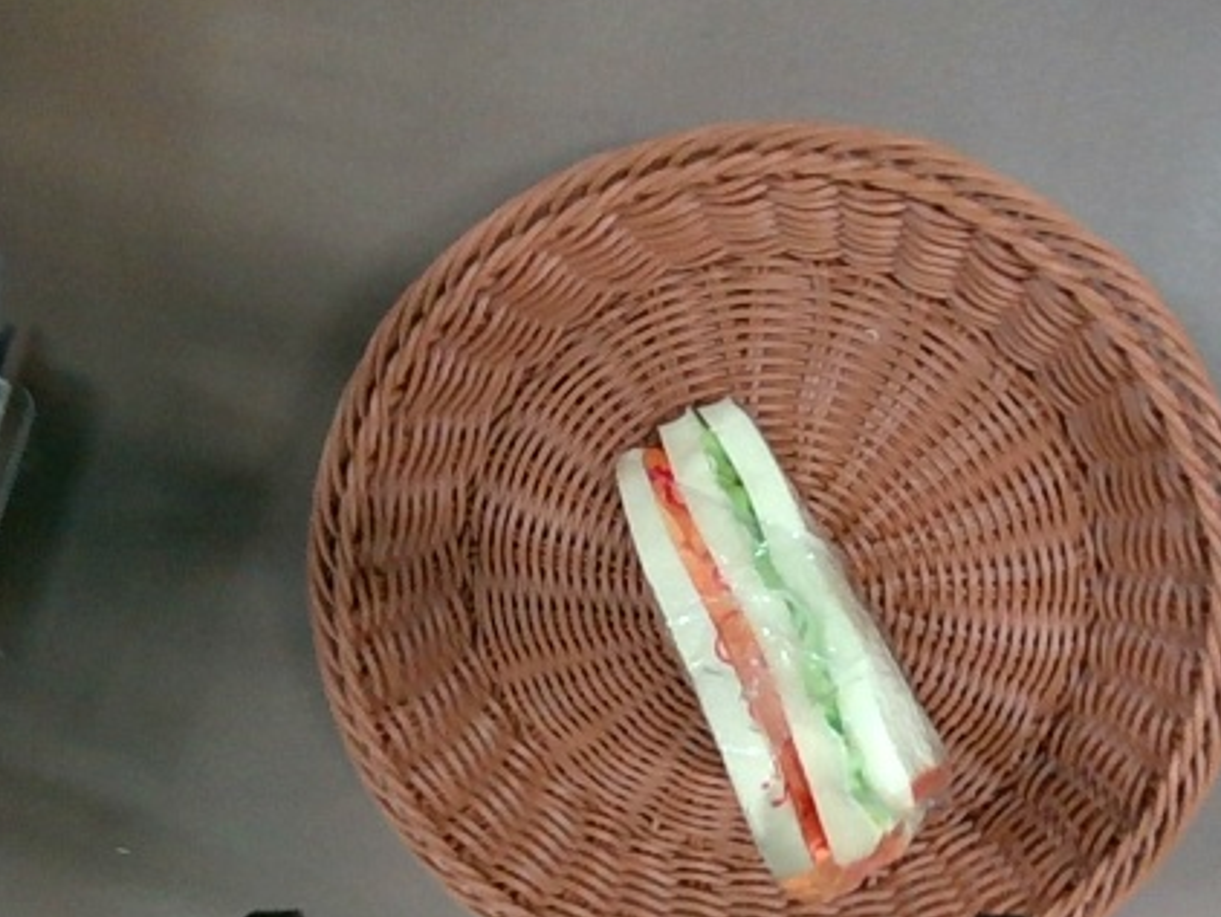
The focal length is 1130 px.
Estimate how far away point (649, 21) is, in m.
0.352
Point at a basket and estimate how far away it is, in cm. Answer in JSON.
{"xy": [1014, 498], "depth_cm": 36.8}
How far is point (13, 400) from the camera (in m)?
0.320
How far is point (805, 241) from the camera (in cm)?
34.5
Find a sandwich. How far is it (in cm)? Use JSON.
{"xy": [773, 652], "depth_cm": 30.8}
